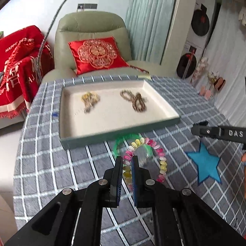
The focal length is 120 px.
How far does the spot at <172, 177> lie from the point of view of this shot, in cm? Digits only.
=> 19.2
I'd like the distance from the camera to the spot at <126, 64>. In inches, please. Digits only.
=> 34.1
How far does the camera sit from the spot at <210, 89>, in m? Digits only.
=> 1.659
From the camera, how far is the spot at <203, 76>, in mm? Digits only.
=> 1718
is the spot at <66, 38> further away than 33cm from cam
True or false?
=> True.
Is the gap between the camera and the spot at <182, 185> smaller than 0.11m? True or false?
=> False.
